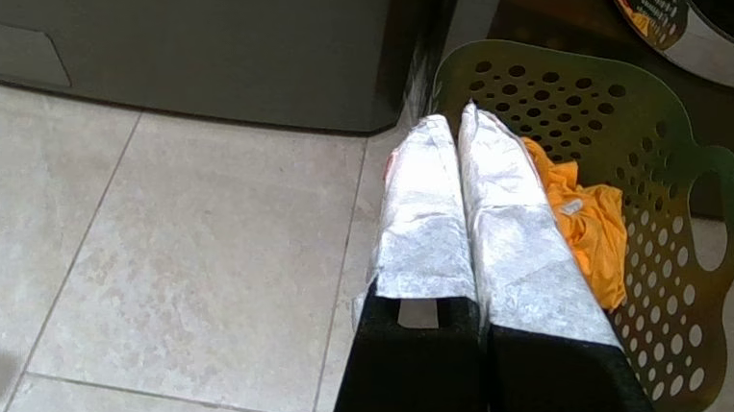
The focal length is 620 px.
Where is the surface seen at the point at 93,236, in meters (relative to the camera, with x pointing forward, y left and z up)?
(0.843, 0.358, -0.039)

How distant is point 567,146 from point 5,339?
71.9cm

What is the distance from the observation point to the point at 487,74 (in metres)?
0.697

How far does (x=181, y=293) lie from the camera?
2.676 ft

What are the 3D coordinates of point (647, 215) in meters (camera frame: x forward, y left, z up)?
(0.683, -0.317, -0.011)

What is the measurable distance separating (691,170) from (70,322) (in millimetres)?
732

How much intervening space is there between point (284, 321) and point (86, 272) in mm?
260

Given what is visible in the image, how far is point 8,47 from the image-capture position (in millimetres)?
846

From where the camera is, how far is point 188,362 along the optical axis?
77.4cm

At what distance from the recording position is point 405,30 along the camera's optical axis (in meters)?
0.761

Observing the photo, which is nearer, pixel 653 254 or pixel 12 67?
pixel 653 254

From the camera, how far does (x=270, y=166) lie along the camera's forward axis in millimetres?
922

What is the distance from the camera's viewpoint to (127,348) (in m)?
0.776

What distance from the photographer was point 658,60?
0.666 metres

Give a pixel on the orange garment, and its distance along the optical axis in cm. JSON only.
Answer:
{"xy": [590, 224], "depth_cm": 70.2}

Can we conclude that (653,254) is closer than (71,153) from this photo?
Yes

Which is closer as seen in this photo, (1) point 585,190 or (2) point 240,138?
(1) point 585,190

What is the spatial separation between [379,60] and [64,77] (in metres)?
0.448

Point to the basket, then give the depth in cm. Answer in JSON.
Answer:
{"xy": [653, 195], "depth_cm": 67.6}
